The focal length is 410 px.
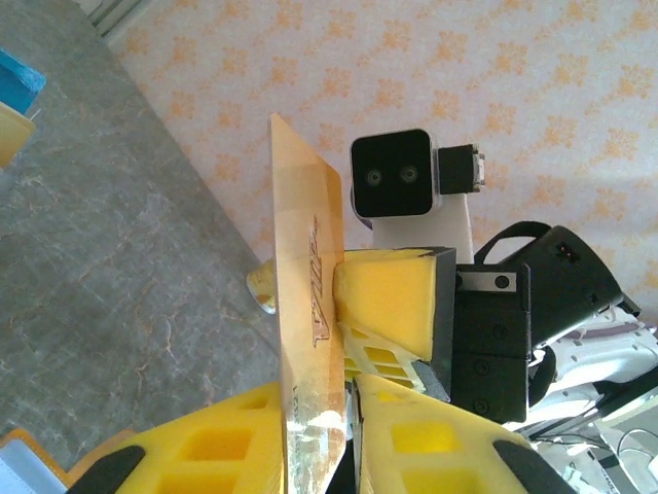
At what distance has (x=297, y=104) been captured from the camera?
707 millimetres

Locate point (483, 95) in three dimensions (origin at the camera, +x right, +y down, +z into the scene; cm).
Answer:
(26.2, -25.0, 65.9)

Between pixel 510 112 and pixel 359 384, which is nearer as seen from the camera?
pixel 359 384

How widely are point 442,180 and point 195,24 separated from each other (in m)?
0.698

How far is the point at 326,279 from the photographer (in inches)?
4.37

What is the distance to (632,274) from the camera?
66.1cm

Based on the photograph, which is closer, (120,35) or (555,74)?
(555,74)

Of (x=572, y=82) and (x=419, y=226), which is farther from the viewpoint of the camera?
(x=572, y=82)

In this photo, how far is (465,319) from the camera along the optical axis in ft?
0.571

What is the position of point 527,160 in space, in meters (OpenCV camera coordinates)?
(0.336, -0.145, 0.661)

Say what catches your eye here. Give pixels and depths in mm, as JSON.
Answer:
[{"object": "credit card", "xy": [306, 310], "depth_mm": 92}]

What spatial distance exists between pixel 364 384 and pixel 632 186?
2.463 feet

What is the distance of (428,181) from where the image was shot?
0.627 feet

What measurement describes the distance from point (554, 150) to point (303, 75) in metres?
0.436

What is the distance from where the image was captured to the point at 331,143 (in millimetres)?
706

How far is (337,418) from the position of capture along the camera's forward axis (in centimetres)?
11.3

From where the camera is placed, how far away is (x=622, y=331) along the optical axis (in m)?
0.384
